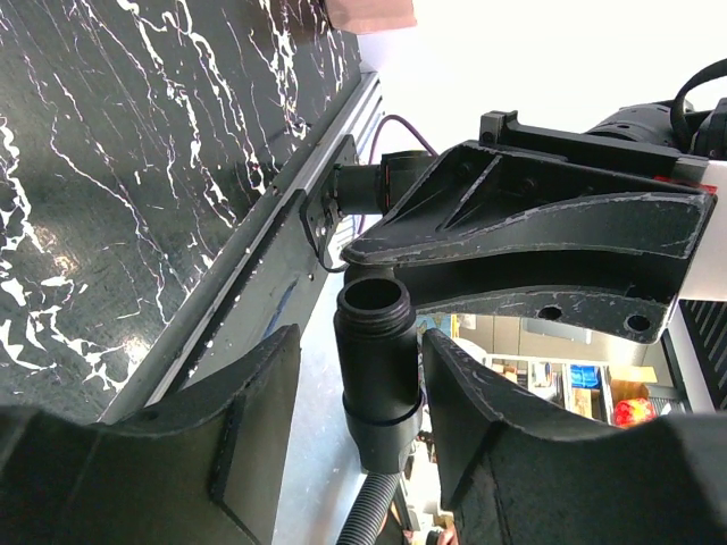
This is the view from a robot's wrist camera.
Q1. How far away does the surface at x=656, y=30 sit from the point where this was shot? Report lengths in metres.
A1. ~0.630 m.

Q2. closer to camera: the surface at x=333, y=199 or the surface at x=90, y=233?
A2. The surface at x=90, y=233.

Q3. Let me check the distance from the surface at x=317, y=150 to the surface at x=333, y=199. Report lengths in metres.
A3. ~0.062 m.

